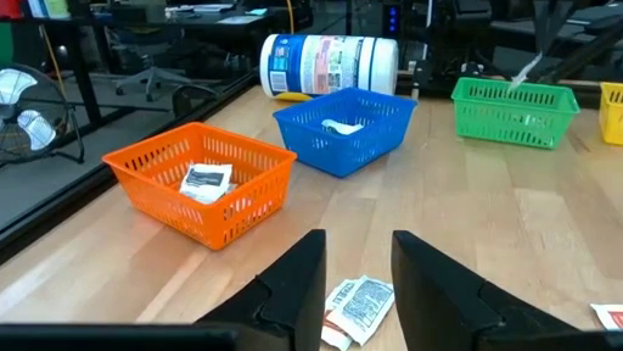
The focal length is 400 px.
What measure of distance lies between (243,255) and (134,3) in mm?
2357

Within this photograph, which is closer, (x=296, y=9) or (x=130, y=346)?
(x=130, y=346)

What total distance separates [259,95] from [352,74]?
0.212m

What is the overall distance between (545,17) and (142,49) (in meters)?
3.270

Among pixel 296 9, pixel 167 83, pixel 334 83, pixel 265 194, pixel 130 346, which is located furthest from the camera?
pixel 167 83

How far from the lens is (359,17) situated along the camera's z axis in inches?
98.36

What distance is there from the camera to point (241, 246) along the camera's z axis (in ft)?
1.138

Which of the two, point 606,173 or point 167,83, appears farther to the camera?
point 167,83

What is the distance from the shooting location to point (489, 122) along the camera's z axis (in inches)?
20.51

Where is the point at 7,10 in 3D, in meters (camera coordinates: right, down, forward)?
(-1.435, -0.779, 1.903)

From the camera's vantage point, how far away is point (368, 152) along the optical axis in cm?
46.8

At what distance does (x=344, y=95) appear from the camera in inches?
21.58

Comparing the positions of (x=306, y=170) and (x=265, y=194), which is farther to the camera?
(x=306, y=170)

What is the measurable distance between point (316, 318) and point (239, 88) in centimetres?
68.9

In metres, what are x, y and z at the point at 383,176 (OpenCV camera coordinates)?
(0.084, 0.001, 0.455)

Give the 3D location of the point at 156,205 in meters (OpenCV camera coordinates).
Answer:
(-0.142, 0.027, 0.365)

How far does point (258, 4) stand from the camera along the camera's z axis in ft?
8.559

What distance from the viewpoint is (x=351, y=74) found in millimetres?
591

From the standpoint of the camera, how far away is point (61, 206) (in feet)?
1.315

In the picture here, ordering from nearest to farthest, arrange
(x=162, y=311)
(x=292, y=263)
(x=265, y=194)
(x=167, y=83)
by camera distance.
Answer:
(x=292, y=263), (x=162, y=311), (x=265, y=194), (x=167, y=83)

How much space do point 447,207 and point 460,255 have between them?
0.075 m

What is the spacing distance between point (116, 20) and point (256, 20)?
656mm

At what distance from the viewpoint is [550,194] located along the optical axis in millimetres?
409
